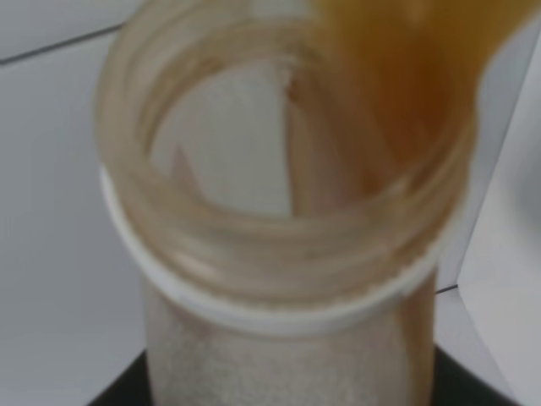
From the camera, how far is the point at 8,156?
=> 25.2 centimetres
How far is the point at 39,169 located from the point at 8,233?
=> 4.5 centimetres
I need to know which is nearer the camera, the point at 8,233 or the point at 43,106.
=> The point at 43,106
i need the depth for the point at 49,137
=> 25.3 centimetres
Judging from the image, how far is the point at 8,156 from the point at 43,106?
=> 3.3 centimetres
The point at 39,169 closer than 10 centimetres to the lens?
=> No
